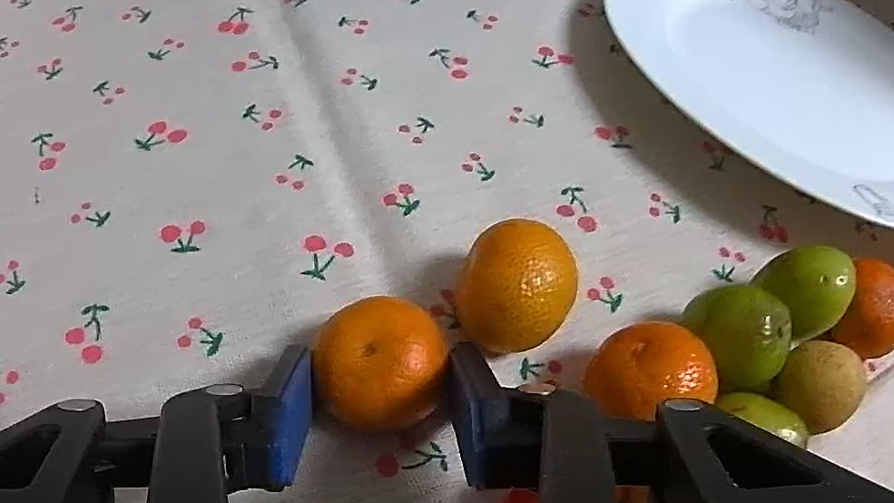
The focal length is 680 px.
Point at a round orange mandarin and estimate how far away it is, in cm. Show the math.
Location: (379, 360)
Endpoints: (381, 296), (381, 432)
Size in pixels = 432 - 296 = 136 px
True size ~ 3.2 cm
Depth = focal length * true size / size in pixels = 680 * 3.2 / 136 = 16.0 cm
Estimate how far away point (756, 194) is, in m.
0.223
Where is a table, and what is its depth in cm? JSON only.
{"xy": [112, 134], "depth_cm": 22.1}
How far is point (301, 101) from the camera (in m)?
0.236
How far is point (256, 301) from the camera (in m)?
0.183
